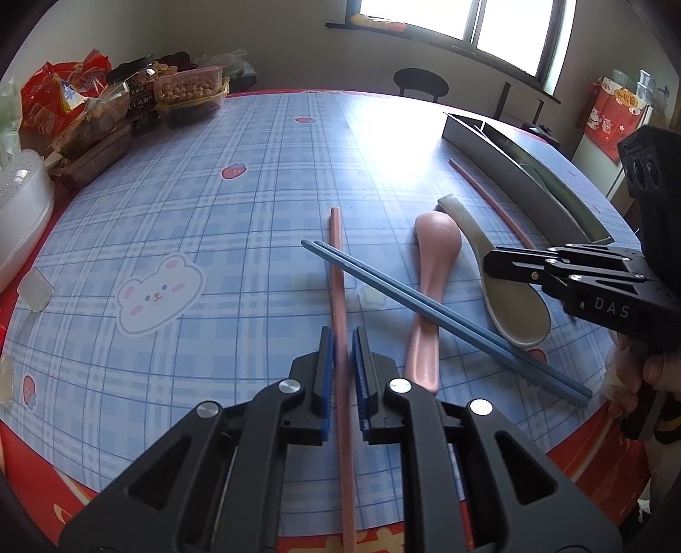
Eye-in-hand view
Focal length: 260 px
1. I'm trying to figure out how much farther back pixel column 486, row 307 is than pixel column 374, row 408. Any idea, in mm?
about 79 mm
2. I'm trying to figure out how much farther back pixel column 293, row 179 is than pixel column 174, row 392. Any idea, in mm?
about 116 mm
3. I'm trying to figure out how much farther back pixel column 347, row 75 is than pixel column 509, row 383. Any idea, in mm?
about 843 mm
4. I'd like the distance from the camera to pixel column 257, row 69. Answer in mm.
about 865 mm
